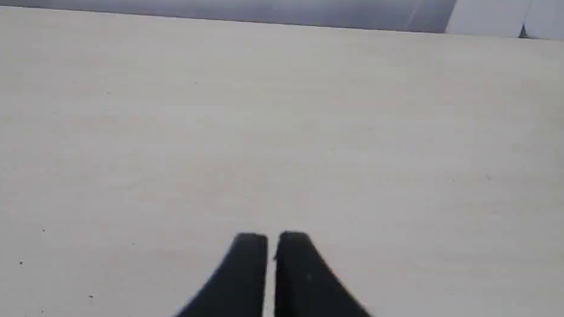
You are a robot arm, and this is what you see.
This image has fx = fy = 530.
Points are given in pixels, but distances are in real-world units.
As the crow flies, pixel (563, 159) to pixel (319, 134) is 8.7 inches.
The z-distance from the camera to pixel (561, 206) is 17.3 inches.
Relative to the camera, pixel (124, 161) sits at a depth of 16.6 inches.
The z-distance from the camera to pixel (563, 159) is 19.6 inches.
Pixel (319, 134) has a depth from the camera of 19.1 inches.
Pixel (244, 308) is at a depth of 3.2 inches.
Pixel (113, 191) has a depth from the camera of 15.4 inches.
The picture puts pixel (270, 256) at a depth of 4.2 inches.
